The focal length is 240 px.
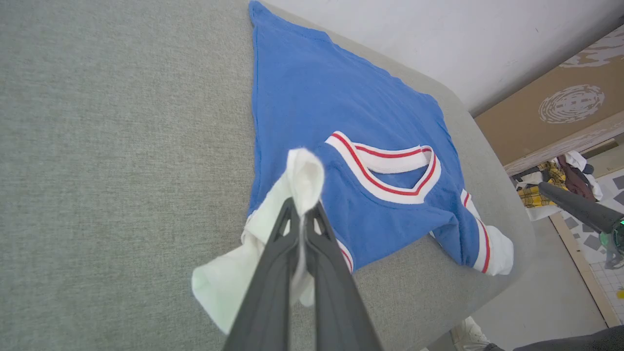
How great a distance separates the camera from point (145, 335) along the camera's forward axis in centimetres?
13.0

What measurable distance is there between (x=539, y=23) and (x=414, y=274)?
933 mm

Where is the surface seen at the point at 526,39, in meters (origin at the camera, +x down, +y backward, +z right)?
(-0.423, -0.753, 0.708)

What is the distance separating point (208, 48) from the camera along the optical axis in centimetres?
23.2

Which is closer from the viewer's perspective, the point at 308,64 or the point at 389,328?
the point at 389,328

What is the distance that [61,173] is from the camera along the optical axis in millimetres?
134

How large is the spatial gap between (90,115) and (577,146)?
1465 millimetres

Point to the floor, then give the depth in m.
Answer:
(551,302), 1.162 m

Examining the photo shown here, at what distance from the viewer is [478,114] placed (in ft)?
3.820

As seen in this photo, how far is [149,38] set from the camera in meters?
0.205

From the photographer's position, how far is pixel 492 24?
678 mm

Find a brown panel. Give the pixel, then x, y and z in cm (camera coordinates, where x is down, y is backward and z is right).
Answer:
(551, 117), at (-19.0, -85.6, 89.4)

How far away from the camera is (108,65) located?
0.572ft

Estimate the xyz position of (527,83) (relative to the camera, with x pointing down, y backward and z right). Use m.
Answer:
(-0.366, -0.994, 0.931)

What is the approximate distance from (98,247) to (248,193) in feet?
0.304

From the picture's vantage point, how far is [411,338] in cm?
23.0

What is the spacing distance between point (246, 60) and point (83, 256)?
21.0cm

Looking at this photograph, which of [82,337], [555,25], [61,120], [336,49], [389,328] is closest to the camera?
[82,337]

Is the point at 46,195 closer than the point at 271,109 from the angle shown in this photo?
Yes
